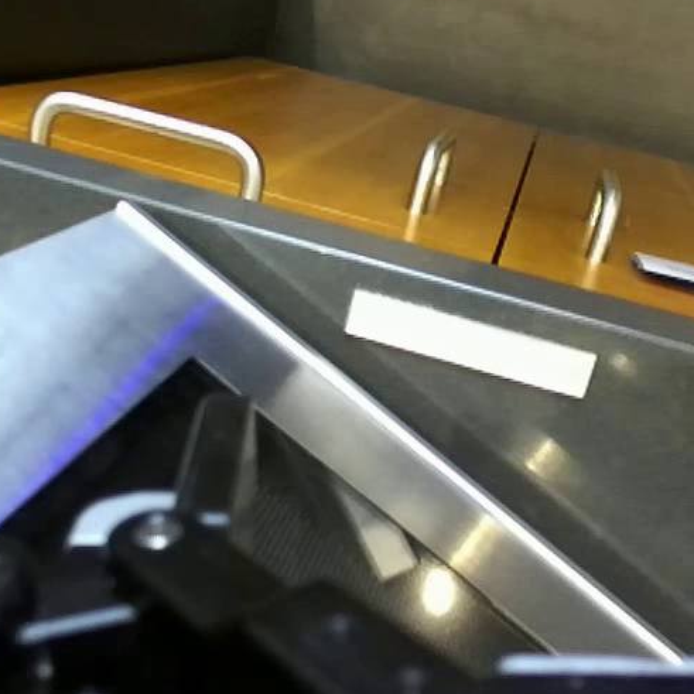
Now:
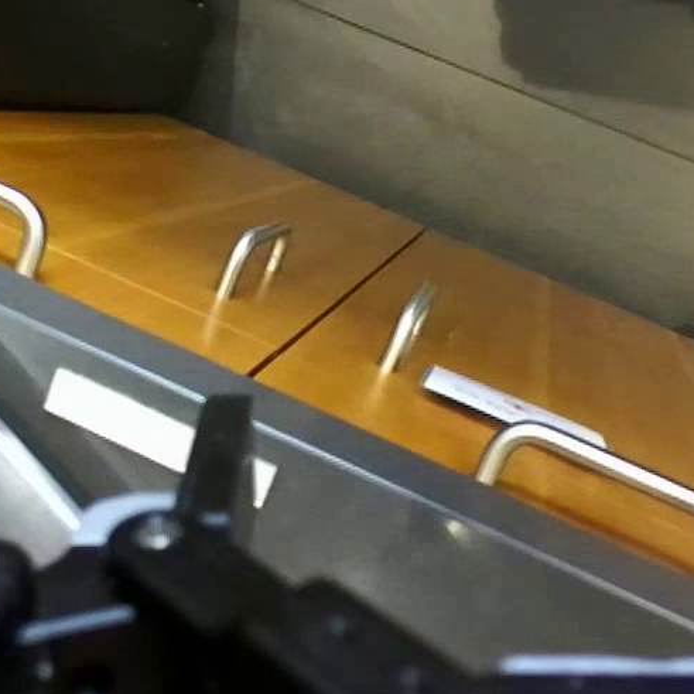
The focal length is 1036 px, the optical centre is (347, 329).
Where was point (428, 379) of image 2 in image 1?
[641, 264]
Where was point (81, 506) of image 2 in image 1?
[398, 422]
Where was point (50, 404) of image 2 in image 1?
[350, 327]
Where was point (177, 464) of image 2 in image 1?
[489, 366]
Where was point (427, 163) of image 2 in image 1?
[523, 63]
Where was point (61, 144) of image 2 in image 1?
[189, 95]
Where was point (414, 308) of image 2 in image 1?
[609, 197]
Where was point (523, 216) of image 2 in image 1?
[630, 102]
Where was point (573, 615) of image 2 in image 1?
out of view
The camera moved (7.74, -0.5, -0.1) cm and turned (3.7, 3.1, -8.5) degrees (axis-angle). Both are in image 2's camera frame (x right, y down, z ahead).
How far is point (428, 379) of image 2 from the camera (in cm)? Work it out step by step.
In image 1: (641, 264)
Lens distortion: small
With the camera's turn undone = (641, 264) rotated by (-3.7, -3.1, 8.5) degrees = (583, 371)
Shift in x = 583 - 428 = 155 px
Pixels from centre = 583 - 347 = 236 px
Depth = (focal length * move right - pixels from centre * move ahead) / shift = (1036 * 7.74 - 236 * (-0.1)) / 155 = (8018.64 - (-23.6)) / 155 = 8042.24 / 155 = 51.9 cm
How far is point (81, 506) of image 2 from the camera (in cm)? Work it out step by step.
In image 1: (398, 422)
Lens distortion: small
With the camera's turn undone = (398, 422) rotated by (-3.7, -3.1, 8.5) degrees = (323, 492)
Shift in x = 323 - 81 = 242 px
Pixels from centre = 323 - 347 = -24 px
Depth = (focal length * move right - pixels from centre * move ahead) / shift = (1036 * 7.74 - (-24) * (-0.1)) / 242 = (8018.64 - 2.4) / 242 = 8016.24 / 242 = 33.1 cm
